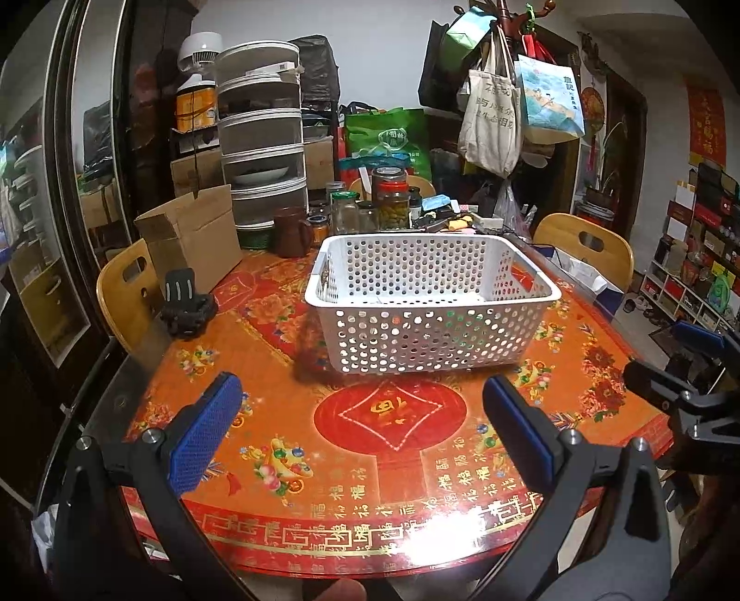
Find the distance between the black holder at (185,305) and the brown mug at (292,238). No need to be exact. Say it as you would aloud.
thirty-two centimetres
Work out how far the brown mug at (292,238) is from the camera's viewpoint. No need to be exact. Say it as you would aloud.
sixty-seven centimetres
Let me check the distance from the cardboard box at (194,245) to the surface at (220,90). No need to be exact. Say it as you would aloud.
forty-three centimetres
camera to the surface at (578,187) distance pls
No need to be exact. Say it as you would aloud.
one hundred seventy-two centimetres
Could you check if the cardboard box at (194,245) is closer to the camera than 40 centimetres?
no
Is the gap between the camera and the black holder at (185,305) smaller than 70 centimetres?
yes
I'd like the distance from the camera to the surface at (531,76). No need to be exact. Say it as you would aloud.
sixty-five centimetres
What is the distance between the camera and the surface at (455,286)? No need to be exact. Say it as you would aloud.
forty-nine centimetres
